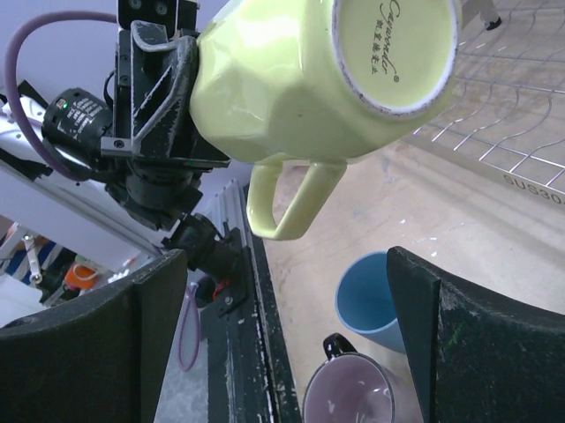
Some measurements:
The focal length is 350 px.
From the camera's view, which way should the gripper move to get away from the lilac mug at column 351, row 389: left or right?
left

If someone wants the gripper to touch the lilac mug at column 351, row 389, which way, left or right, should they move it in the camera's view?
right

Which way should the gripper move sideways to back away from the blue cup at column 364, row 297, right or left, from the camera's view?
left

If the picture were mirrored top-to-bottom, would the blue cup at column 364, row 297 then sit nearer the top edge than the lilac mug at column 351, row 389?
no

